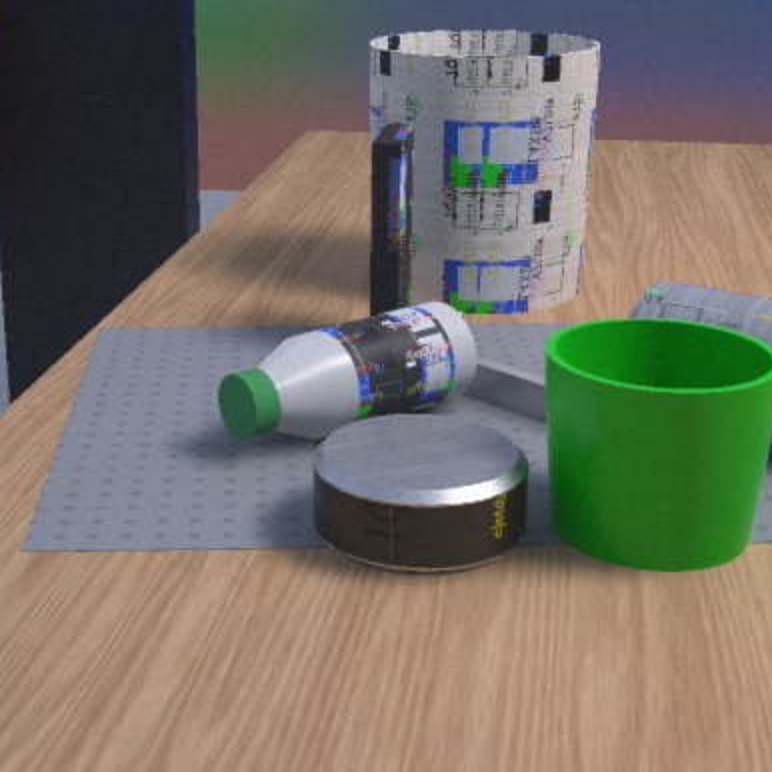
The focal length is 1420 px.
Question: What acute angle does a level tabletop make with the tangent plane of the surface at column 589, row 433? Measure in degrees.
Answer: 86

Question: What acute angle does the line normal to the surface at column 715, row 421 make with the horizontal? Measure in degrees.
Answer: 3

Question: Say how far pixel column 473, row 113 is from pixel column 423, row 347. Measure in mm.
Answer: 196

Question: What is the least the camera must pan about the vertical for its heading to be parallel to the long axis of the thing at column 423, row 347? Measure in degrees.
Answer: 48

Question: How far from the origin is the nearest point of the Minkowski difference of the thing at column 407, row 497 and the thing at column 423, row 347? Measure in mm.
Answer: 41

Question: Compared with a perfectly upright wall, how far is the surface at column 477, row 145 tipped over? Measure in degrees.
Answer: 2

